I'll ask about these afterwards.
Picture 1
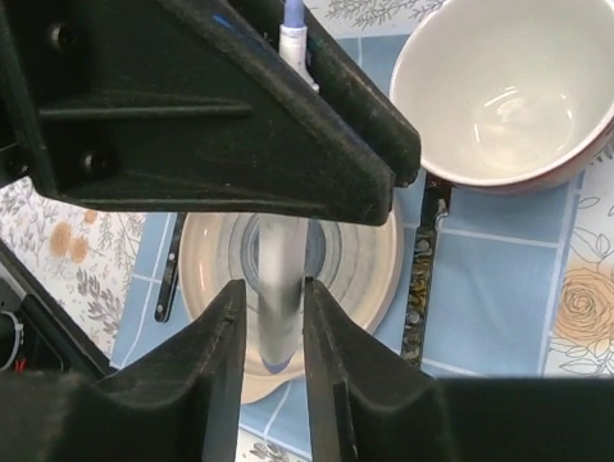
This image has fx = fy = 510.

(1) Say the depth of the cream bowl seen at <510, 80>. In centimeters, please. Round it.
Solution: 30 cm
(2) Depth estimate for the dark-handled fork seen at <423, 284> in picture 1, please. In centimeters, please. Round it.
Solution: 32 cm
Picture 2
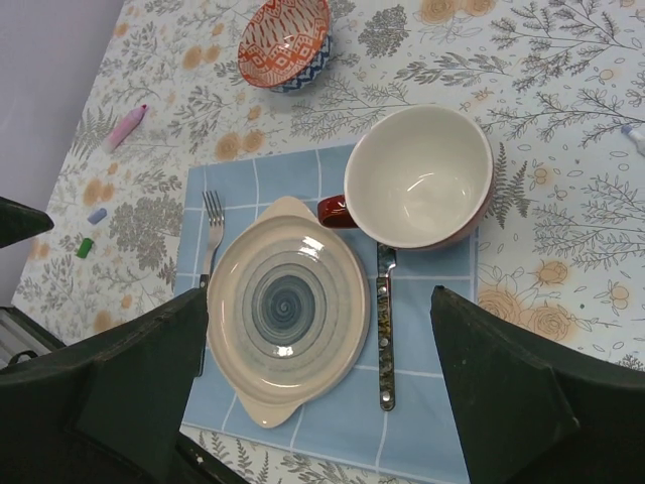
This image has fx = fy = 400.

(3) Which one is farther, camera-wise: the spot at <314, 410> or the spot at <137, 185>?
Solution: The spot at <137, 185>
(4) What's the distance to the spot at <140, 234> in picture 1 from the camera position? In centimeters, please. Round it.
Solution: 48 cm
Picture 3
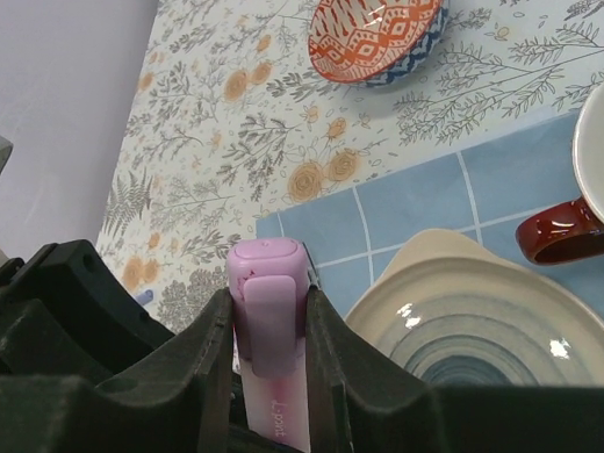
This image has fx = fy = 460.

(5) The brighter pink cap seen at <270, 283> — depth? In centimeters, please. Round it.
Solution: 13 cm
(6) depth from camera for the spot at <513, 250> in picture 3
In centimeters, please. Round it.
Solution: 29 cm
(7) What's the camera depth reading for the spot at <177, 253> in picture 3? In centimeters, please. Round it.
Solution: 52 cm
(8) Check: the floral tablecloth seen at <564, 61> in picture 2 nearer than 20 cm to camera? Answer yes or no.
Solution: No
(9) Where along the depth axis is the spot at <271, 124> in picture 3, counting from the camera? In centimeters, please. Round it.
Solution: 47 cm
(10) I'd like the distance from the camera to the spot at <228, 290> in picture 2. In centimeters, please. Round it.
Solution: 44 cm
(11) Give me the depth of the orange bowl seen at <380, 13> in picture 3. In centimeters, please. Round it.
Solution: 40 cm
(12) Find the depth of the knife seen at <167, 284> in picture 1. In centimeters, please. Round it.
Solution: 43 cm
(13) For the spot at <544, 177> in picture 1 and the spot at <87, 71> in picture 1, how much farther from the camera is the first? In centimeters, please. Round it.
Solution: 12 cm
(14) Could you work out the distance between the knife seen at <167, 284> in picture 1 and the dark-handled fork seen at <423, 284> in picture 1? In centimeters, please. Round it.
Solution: 22 cm
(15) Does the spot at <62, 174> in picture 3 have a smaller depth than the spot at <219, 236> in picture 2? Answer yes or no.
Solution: No
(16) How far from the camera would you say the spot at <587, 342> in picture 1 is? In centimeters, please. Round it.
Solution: 28 cm
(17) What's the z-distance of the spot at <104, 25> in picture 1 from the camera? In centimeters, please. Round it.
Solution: 11 cm
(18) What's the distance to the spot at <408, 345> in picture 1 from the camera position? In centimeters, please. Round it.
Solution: 32 cm
